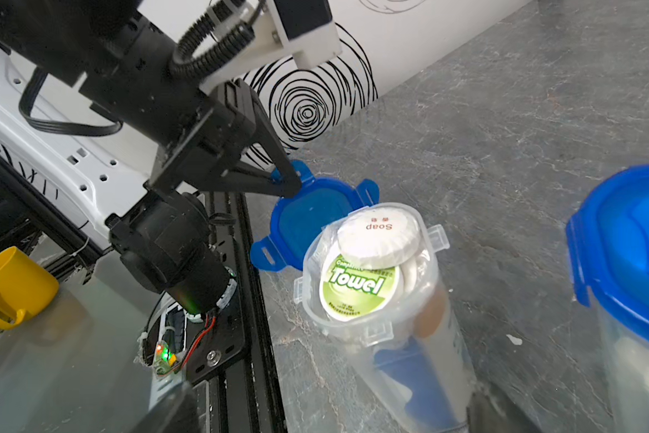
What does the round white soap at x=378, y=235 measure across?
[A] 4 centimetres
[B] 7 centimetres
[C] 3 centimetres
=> A
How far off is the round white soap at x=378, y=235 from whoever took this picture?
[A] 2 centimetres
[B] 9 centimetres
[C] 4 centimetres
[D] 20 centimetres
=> D
